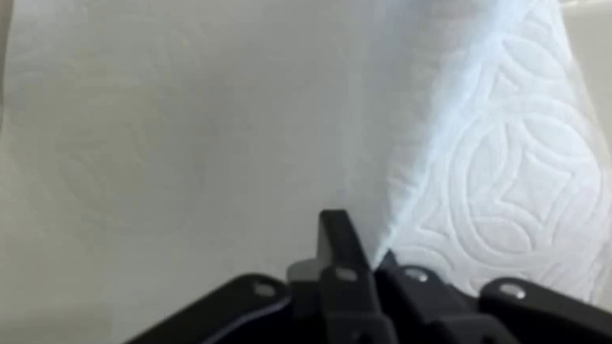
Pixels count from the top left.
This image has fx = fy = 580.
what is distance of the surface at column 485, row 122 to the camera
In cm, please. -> It's about 19.4 cm away.
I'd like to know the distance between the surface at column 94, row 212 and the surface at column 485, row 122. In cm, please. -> Looks like 13.4 cm.
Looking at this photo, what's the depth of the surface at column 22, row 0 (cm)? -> Roughly 17.1 cm from the viewpoint.
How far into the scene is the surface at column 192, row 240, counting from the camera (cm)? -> Around 20.3 cm.
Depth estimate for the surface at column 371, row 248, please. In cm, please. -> Somewhere near 14.9 cm.
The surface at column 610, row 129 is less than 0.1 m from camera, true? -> no
